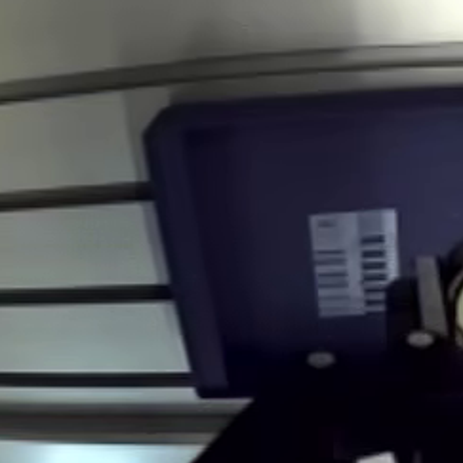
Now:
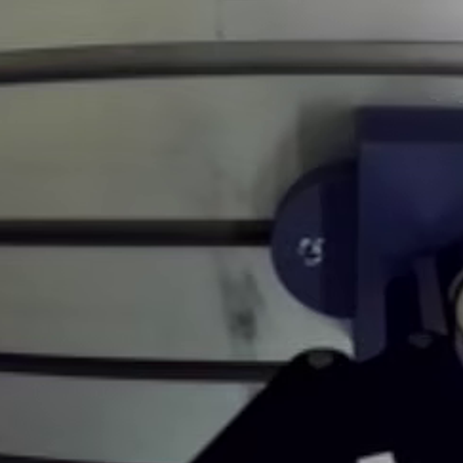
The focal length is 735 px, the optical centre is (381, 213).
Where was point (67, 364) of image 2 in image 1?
out of view
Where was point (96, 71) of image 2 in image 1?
out of view
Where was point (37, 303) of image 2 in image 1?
out of view
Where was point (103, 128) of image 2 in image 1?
out of view
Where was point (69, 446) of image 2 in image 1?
out of view
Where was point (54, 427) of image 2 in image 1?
out of view
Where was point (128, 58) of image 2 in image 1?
out of view
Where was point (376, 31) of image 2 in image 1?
out of view
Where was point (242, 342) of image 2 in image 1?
out of view
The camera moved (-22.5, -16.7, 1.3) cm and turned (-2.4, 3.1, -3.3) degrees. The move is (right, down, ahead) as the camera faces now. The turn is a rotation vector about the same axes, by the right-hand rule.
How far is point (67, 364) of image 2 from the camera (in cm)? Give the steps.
In image 1: out of view, so can't triangulate
Depth ≈ 22.5 cm
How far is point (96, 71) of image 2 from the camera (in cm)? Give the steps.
In image 1: out of view, so can't triangulate
Depth ≈ 18.4 cm
